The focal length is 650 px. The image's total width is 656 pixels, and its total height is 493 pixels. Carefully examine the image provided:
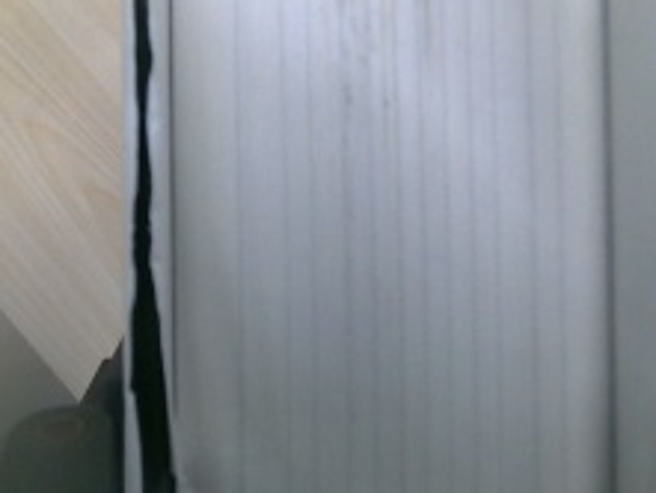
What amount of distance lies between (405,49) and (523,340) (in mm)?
30

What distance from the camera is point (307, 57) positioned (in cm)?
6.4

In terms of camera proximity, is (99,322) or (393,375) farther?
(99,322)

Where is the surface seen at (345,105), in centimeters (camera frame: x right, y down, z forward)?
(0.2, -1.4, 6.4)

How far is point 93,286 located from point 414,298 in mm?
261

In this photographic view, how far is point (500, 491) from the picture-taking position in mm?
64

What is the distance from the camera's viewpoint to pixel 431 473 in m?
0.06

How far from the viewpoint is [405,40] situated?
0.06 meters

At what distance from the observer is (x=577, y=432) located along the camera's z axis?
0.209 ft

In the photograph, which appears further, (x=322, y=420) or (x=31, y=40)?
(x=31, y=40)

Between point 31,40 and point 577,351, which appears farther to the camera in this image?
point 31,40

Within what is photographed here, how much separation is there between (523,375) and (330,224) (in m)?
0.02

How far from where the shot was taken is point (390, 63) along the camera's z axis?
0.209ft

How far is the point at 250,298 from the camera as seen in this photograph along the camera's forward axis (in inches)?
2.50

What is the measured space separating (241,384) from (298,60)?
3.2 centimetres

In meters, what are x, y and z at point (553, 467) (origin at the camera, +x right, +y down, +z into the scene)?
(0.022, 0.022, 0.064)

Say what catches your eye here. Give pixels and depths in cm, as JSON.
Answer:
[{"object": "page block", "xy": [387, 283], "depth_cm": 6.4}]

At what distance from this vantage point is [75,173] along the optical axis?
0.30 metres
